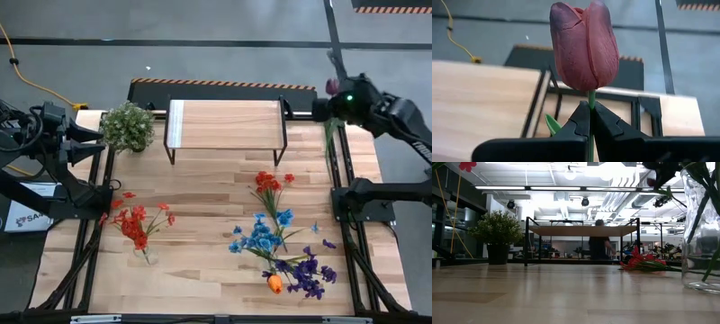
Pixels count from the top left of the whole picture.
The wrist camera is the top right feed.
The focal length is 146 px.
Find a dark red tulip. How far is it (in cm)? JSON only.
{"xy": [585, 45], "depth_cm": 7.2}
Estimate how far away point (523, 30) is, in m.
1.82
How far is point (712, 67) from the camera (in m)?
1.46
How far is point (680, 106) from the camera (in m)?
0.41
